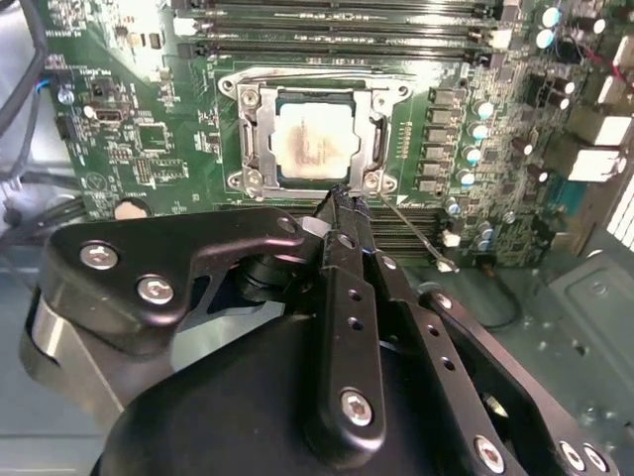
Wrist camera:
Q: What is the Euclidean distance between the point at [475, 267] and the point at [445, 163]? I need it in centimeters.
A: roughly 8.7 cm
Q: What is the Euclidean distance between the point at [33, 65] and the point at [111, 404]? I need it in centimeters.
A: roughly 18.9 cm
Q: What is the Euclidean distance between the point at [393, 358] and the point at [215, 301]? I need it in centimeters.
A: roughly 4.6 cm
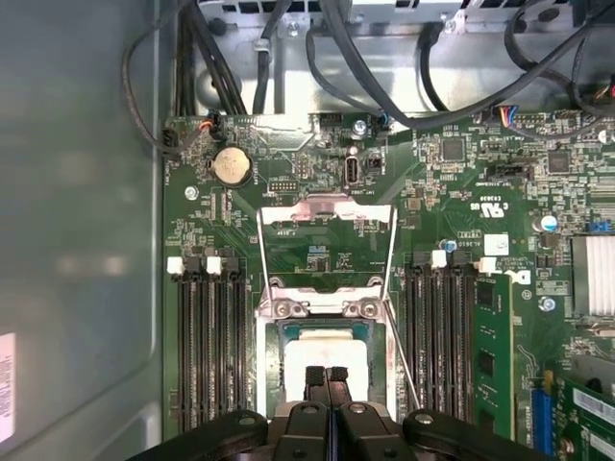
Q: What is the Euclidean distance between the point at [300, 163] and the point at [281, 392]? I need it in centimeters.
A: roughly 12.5 cm
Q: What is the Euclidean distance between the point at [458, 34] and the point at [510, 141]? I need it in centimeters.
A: roughly 7.4 cm
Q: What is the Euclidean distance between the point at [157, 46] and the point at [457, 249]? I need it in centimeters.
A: roughly 19.5 cm
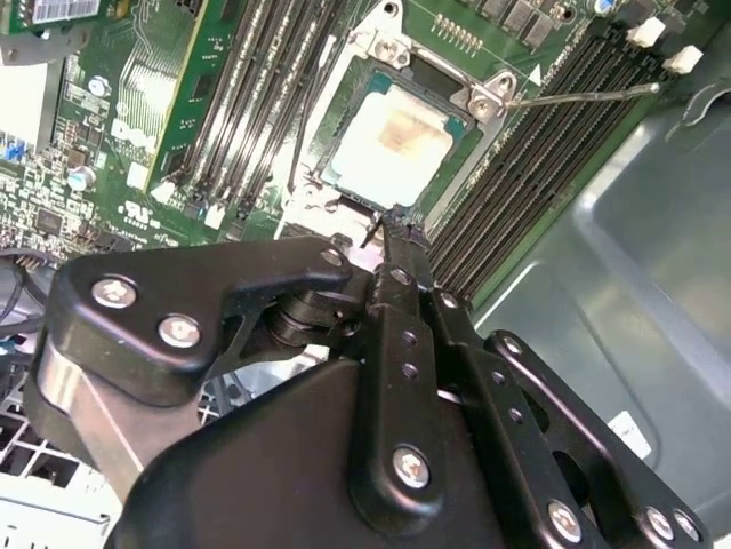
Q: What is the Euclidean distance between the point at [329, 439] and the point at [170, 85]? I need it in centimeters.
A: roughly 17.6 cm
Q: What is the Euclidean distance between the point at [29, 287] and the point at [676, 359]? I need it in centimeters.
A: roughly 29.7 cm
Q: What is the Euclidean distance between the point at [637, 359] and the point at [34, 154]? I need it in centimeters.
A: roughly 26.4 cm
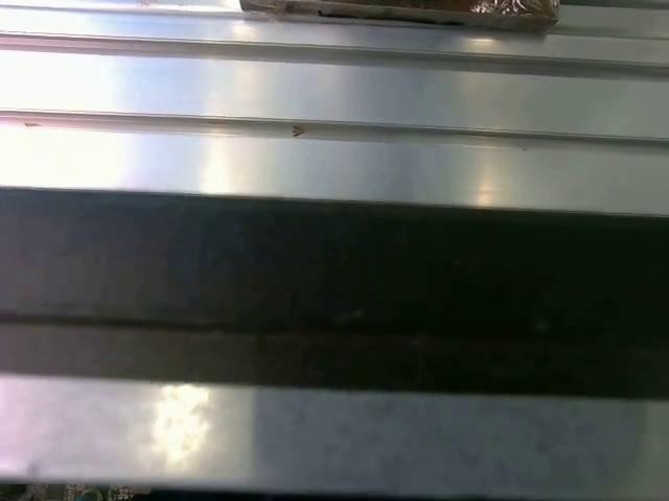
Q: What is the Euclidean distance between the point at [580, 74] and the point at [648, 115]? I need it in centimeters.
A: roughly 3.9 cm
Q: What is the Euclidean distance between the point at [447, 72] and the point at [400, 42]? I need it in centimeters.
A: roughly 2.8 cm
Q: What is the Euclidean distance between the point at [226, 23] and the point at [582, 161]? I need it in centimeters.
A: roughly 19.1 cm
